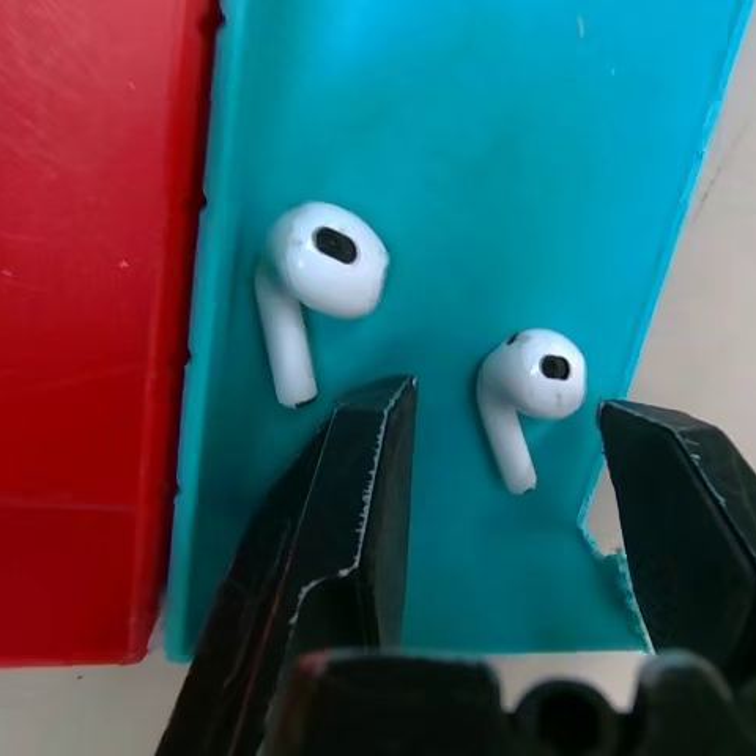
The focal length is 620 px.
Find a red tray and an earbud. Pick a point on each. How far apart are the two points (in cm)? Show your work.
Red tray: pixel (88, 87), depth ≈ 7.0 cm
Earbud: pixel (533, 377), depth ≈ 9.7 cm
Gap across the image ≈ 6.3 cm
Depth gap = 9.7 - 7.0 = 2.7 cm
Distance = √(gap across the image² + depth gap²) = √(6.3² + 2.7²) = 6.9 cm
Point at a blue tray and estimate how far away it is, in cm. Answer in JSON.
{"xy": [515, 142], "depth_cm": 9.7}
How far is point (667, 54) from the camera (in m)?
0.10
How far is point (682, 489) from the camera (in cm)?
7.4
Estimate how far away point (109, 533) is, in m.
0.08
